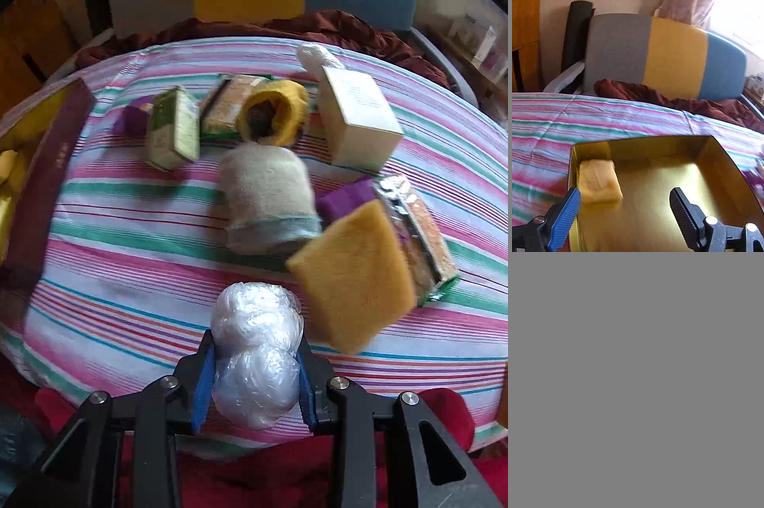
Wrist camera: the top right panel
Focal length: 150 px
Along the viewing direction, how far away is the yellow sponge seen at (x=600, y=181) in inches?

8.1

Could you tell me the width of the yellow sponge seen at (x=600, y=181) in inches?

2.2

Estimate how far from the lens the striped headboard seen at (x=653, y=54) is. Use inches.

30.2

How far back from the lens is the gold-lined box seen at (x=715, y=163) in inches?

10.5

